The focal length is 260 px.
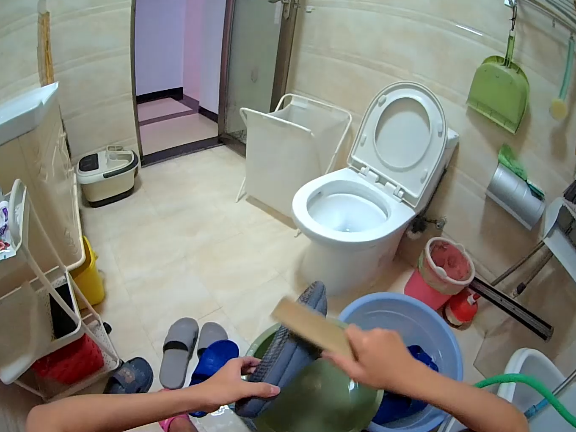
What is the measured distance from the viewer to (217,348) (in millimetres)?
695

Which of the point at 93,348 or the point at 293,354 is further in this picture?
the point at 93,348

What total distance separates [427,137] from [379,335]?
77.0 cm

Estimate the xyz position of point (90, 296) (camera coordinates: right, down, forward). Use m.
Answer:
(-0.672, 0.264, 0.668)

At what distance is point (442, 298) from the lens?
1024mm

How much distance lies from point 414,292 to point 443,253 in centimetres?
23.9

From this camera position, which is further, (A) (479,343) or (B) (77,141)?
(B) (77,141)

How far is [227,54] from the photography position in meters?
1.516

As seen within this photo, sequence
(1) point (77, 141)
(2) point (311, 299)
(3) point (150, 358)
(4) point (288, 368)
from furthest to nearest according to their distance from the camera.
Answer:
(1) point (77, 141), (3) point (150, 358), (2) point (311, 299), (4) point (288, 368)

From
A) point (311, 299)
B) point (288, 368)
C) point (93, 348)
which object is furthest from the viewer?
point (93, 348)

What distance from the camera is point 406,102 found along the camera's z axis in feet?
2.760

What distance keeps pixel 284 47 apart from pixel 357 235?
1.067 metres

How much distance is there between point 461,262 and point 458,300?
17.5 cm

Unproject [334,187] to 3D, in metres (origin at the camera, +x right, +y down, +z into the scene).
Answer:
(0.179, -0.110, 0.984)

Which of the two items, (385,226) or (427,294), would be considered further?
(427,294)

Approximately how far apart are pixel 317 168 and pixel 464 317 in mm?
984

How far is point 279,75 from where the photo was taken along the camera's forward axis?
4.215 ft

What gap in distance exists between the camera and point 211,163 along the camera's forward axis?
162.0 centimetres

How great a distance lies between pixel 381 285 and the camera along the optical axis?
115.3 centimetres

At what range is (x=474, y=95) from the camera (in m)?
0.728

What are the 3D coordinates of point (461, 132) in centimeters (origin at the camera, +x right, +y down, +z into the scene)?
(72.7, -36.0, 87.6)

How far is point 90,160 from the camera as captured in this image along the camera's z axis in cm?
107.3

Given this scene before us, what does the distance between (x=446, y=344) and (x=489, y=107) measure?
87.2 cm
